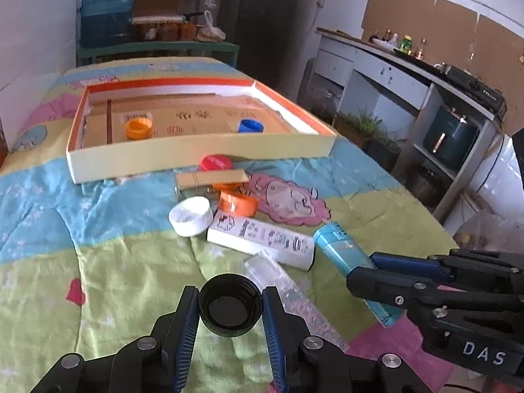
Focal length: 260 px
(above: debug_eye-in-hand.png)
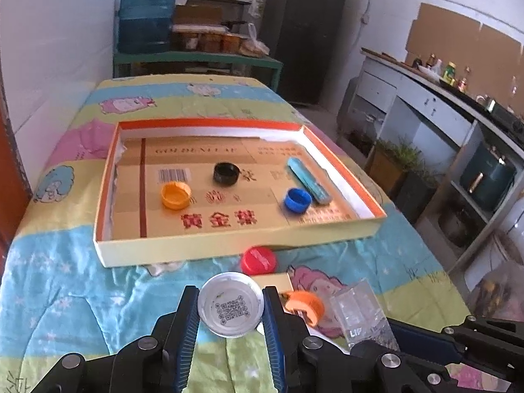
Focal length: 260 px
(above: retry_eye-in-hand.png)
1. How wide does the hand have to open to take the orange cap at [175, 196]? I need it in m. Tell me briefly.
About 0.032 m.
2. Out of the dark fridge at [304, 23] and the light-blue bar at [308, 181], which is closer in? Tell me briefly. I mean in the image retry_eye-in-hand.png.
The light-blue bar, by the look of it.
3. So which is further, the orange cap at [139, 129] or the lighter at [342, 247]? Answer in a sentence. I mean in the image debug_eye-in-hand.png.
The orange cap is the more distant one.
